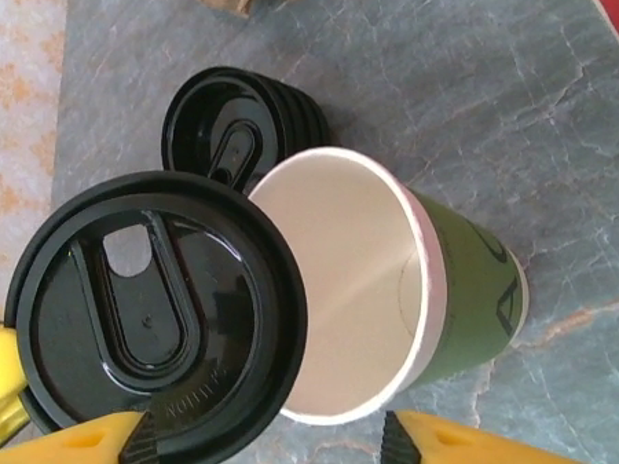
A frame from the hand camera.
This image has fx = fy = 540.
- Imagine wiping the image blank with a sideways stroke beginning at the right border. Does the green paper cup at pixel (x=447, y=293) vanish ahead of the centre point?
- yes
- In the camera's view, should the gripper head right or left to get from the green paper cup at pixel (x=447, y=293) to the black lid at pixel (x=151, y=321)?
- left
